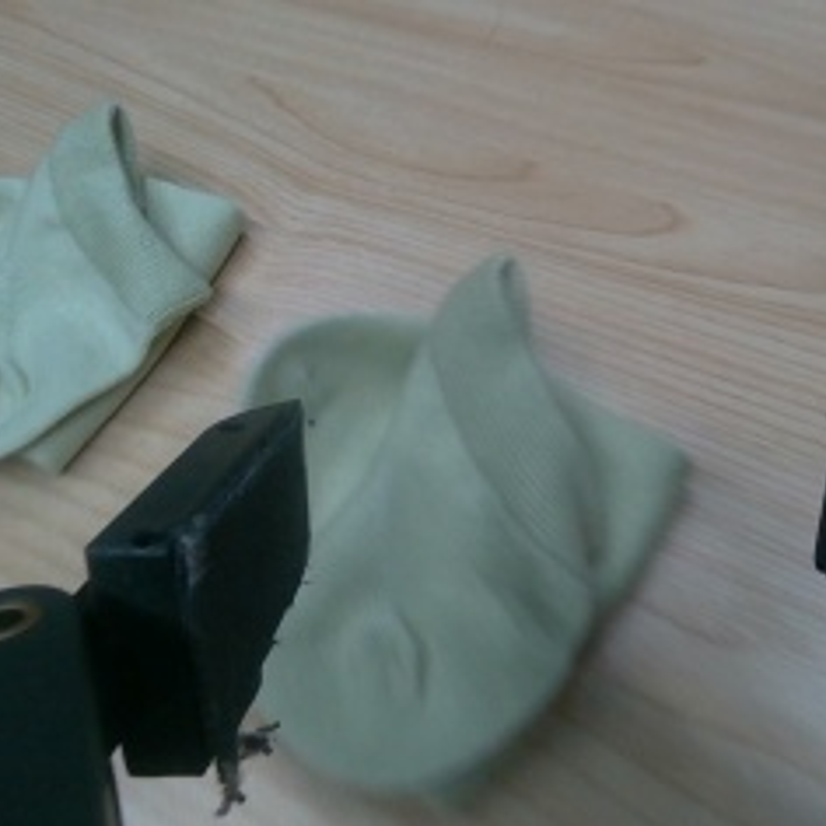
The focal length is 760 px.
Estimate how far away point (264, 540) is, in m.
0.08
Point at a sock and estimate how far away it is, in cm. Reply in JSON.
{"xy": [491, 495], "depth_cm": 13.5}
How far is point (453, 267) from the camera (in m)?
0.19
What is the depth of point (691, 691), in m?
0.14
